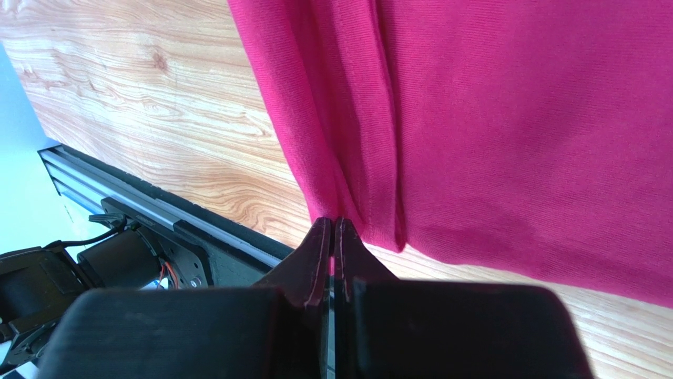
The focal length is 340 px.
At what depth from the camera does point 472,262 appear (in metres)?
0.151

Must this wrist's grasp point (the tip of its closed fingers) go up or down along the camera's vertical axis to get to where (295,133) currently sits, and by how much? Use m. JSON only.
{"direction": "up", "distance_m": 0.041}

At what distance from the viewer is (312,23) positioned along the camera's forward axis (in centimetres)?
14.4

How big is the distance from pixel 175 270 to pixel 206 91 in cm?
22.0

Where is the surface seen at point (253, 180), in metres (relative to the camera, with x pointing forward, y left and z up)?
(0.226, 0.052, 0.005)

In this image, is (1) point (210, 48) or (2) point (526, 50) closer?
(2) point (526, 50)

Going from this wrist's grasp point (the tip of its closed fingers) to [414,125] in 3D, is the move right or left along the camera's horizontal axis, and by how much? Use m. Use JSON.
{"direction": "right", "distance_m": 0.035}

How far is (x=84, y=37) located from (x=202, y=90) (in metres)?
0.153

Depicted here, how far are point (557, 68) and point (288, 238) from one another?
17.6 centimetres

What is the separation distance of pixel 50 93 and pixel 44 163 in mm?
207

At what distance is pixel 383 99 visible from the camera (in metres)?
0.144

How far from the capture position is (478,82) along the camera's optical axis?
0.122 metres

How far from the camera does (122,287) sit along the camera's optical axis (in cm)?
32.6

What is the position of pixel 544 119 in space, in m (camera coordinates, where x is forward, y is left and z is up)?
(0.114, -0.072, 0.023)

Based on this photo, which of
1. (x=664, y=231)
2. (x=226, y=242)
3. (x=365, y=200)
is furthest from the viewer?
(x=226, y=242)

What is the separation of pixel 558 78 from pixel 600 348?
0.361 ft

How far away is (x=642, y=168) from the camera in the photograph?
0.337 ft

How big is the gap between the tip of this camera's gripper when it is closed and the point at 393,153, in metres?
0.043

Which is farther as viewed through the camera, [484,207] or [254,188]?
[254,188]

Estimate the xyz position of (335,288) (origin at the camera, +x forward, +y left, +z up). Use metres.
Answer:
(0.080, -0.001, -0.024)

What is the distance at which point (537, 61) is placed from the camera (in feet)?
0.355

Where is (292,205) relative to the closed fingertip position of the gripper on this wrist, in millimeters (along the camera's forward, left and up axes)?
(63, 24, 6)

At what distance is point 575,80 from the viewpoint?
10.4cm

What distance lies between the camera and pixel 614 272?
0.382ft

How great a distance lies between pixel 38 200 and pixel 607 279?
0.723m

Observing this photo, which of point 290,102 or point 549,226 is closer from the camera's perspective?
point 549,226

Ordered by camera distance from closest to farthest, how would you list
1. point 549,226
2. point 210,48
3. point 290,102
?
point 549,226, point 290,102, point 210,48
